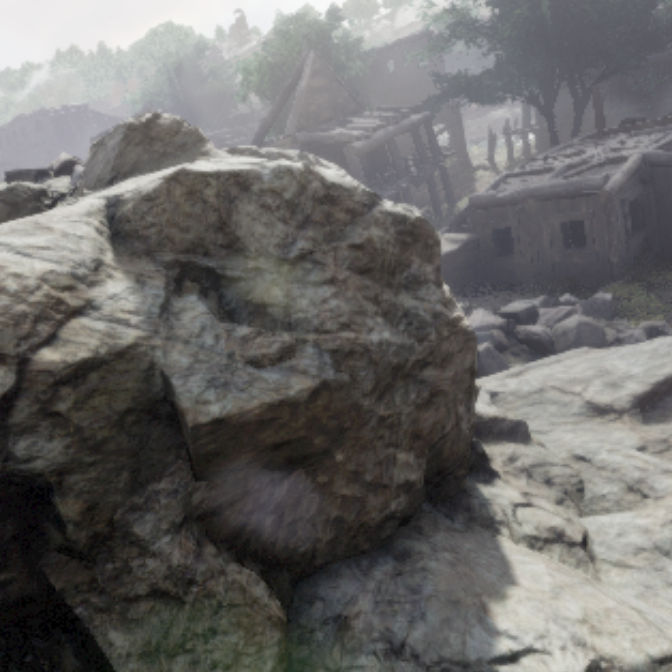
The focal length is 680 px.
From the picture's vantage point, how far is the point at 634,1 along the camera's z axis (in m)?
34.8

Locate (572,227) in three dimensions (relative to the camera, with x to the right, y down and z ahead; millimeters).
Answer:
(7623, -3464, 23558)

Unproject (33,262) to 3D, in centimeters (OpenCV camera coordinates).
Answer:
(-207, -50, 452)

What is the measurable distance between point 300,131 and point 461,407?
79.7 feet

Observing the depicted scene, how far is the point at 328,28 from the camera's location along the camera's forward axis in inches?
1662

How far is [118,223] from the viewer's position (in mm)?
5524

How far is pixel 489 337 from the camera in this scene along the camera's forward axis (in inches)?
625

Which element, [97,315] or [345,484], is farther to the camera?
[345,484]

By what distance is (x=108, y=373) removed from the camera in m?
4.39

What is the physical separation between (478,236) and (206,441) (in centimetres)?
1988

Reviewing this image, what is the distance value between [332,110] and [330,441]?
28.9 meters

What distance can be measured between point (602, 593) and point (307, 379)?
322cm

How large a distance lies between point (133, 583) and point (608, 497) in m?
6.43

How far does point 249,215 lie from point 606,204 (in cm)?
1695

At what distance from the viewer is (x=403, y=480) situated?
6201mm

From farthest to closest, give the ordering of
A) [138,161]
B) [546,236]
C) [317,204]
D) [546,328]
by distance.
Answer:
1. [546,236]
2. [546,328]
3. [138,161]
4. [317,204]

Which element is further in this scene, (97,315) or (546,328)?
(546,328)

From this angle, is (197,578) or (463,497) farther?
(463,497)

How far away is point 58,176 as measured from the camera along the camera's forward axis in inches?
370

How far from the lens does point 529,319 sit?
16365 millimetres

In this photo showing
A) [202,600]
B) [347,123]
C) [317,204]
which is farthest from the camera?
[347,123]

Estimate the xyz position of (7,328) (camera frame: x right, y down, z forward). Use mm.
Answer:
(-2032, -43, 4055)

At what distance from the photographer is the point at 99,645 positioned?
441cm
